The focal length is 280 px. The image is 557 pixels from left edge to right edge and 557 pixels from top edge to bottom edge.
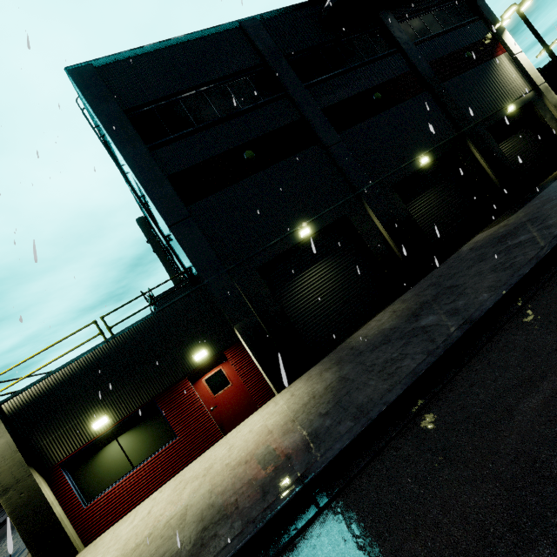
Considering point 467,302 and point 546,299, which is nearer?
point 546,299

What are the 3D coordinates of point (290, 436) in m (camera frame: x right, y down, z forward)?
(0.28, 3.83, 6.75)

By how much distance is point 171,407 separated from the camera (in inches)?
373

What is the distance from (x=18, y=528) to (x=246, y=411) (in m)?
6.90

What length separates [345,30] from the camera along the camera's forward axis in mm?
15109

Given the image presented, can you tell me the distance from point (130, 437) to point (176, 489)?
240cm

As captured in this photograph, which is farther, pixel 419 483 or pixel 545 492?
pixel 419 483

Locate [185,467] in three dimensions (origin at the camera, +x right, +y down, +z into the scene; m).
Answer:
(-3.01, 6.15, 9.05)

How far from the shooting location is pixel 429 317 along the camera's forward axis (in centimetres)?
821

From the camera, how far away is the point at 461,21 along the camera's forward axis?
1781 cm

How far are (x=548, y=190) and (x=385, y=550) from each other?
17.2m

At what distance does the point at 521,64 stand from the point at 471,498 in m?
25.5

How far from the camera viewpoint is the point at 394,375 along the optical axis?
6383mm

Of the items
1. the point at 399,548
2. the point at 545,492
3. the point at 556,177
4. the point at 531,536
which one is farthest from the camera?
the point at 556,177

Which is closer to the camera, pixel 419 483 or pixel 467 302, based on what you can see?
pixel 419 483

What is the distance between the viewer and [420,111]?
15117 millimetres

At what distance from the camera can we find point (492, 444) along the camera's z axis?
376 centimetres

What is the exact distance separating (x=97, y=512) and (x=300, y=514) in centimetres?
771

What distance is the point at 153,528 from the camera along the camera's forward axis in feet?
21.9

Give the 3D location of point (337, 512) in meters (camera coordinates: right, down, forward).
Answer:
(0.90, 3.59, 4.28)

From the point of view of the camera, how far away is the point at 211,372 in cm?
1009

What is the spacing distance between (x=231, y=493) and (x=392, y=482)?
365cm

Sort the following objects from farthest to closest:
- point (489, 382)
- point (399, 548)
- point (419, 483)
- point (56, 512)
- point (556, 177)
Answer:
point (556, 177)
point (56, 512)
point (489, 382)
point (419, 483)
point (399, 548)
